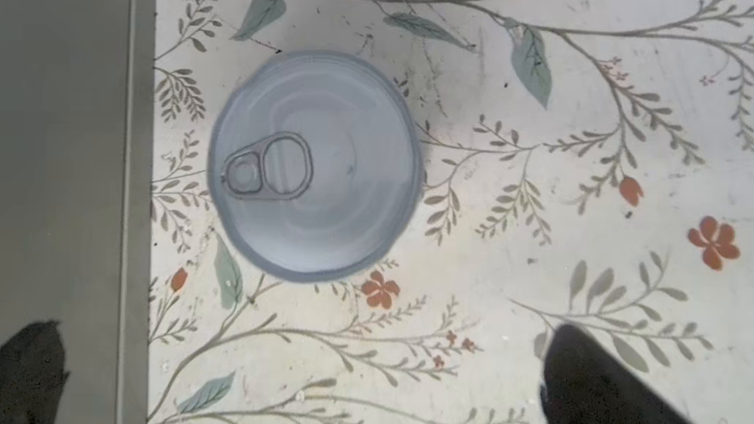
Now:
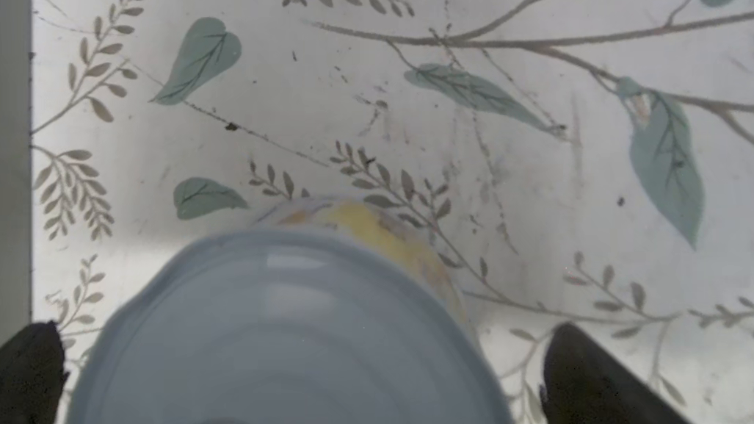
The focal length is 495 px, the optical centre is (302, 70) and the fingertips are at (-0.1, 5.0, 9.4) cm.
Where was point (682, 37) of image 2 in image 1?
out of view
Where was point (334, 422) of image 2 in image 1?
[335, 127]
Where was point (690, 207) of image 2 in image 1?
[544, 87]
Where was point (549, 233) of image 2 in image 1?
[465, 104]
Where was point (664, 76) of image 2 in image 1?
[531, 15]
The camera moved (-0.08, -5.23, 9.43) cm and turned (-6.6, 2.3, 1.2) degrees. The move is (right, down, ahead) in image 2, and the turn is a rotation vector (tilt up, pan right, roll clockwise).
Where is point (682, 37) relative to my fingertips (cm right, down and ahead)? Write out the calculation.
Same point in image 1: out of view, so can't triangulate
Estimated depth ≈ 12.9 cm
Right of the camera = (x - centre x) * depth / focal length = (682 - 302) * 12.9 / 495 = 9.9 cm
Down from the camera = (y - centre y) * depth / focal length = (37 - 70) * 12.9 / 495 = -0.9 cm
Offset = (right, down, depth) - fingertips = (9.9, -0.9, 12.9) - (-0.1, 5.0, 9.4) = (10.0, -5.9, 3.5) cm
Between the fingers? no
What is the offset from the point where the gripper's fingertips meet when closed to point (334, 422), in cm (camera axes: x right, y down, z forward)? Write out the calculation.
Same point in image 1: (335, 127)
Lens distortion: small
Without the rotation = (335, 127) rotated by (6.6, -2.3, -1.2) degrees = (315, 69)
Shift in y = 69 - 422 = -353 px
Pixels from centre = 69 - 70 = -1 px
Depth = (focal length * move down - pixels from centre * move ahead) / shift = (495 * (-5.23) - (-1) * 9.43) / (-353) = (-2588.85 - (-9.43)) / (-353) = -2579.42 / (-353) = 7.3 cm
Right of the camera ≈ 0.5 cm
Down from the camera ≈ 4.9 cm
Offset = (right, down, depth) - fingertips = (0.5, 4.9, 7.3) - (-0.1, 5.0, 9.4) = (0.6, -0.1, -2.1) cm
Between the fingers? maybe
